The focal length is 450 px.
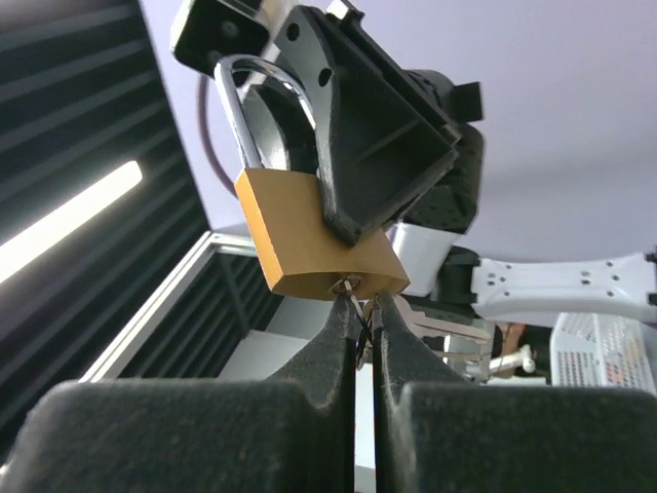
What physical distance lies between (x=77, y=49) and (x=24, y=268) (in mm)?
1296

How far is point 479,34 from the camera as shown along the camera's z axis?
0.611 meters

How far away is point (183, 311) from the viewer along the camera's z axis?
3.677m

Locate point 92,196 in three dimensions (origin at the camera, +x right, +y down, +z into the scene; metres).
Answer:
(-1.436, -0.304, 2.872)

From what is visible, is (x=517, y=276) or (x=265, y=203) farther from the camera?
(x=517, y=276)

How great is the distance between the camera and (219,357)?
165.31 inches

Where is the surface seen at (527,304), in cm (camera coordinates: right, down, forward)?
(23.2, 6.8, 49.8)

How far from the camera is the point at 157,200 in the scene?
343.7 centimetres

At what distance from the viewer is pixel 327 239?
14.5 centimetres

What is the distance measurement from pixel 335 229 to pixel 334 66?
0.083m

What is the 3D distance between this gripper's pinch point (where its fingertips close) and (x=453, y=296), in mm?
414

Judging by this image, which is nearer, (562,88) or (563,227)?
(562,88)

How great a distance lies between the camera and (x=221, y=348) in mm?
4201

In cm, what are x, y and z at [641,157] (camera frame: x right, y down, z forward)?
(47.6, -13.6, 63.5)

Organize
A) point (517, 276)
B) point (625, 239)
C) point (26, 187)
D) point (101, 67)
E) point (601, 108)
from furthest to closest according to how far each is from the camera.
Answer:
point (101, 67) → point (26, 187) → point (625, 239) → point (601, 108) → point (517, 276)

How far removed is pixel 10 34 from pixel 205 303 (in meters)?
2.270

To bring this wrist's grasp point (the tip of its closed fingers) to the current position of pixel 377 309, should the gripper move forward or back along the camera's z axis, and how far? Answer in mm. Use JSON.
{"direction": "back", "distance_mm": 25}

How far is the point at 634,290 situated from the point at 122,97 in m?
3.269

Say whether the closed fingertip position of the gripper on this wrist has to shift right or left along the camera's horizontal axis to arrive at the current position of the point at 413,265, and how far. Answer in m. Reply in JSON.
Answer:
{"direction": "right", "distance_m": 0.078}

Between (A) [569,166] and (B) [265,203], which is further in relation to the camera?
(A) [569,166]

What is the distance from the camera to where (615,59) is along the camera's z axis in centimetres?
56.9

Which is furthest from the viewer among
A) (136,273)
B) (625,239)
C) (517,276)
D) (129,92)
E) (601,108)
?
(136,273)

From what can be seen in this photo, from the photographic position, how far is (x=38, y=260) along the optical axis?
268.5 cm

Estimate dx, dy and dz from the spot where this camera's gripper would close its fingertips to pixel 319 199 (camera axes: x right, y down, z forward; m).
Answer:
(-0.015, -0.034, 0.007)

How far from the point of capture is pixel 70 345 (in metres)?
2.942

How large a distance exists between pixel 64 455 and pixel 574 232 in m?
0.847
